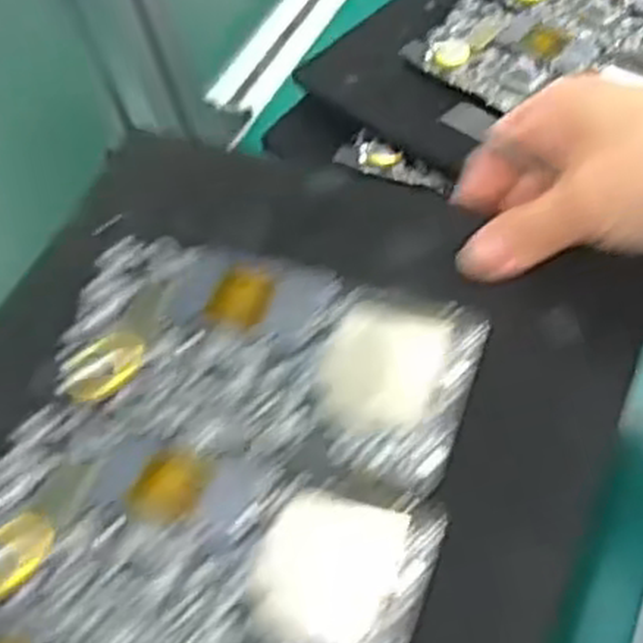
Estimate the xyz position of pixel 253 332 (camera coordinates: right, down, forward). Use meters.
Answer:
(-0.024, 0.004, 0.343)

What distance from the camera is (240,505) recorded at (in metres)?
0.309

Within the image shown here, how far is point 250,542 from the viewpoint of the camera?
30.2 centimetres

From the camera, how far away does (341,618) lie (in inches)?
11.03

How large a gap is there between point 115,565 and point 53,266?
14.5 cm

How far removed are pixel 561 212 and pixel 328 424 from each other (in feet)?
0.367

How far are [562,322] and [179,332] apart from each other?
145 millimetres

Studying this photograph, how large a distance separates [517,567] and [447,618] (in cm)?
2.9

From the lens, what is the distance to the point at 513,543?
289mm

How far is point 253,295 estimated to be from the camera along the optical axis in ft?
1.143

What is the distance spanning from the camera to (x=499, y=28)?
510mm

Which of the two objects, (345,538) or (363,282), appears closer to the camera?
(345,538)

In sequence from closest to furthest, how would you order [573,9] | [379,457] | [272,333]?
[379,457] → [272,333] → [573,9]

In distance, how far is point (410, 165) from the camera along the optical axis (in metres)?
0.493

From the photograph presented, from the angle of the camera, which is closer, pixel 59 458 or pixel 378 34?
pixel 59 458

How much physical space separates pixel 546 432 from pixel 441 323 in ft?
0.184

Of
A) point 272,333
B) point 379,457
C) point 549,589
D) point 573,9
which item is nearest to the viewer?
point 549,589

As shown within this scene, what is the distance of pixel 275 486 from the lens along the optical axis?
0.311 m

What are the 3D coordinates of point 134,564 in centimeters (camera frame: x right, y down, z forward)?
(-5.9, 7.9, 30.2)

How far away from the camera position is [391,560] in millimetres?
289

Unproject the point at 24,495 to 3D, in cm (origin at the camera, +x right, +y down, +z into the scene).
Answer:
(-9.8, 5.9, 32.2)

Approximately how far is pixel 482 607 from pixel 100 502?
133 mm

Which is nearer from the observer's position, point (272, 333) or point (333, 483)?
point (333, 483)
